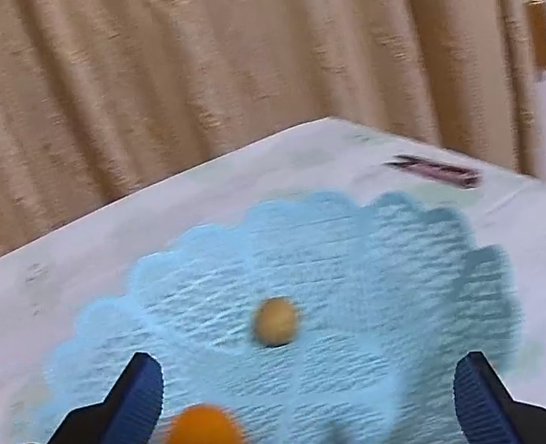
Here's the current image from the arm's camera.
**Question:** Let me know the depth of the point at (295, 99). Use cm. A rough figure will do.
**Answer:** 83 centimeters

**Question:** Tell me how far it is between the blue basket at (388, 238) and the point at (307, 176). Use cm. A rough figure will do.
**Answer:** 21 centimeters

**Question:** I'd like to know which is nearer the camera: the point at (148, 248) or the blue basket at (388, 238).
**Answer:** The blue basket at (388, 238)

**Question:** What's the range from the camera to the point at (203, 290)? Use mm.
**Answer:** 282 millimeters

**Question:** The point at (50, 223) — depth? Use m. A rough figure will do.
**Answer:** 0.63 meters

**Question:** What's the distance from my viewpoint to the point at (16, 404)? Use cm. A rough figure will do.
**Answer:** 28 centimeters

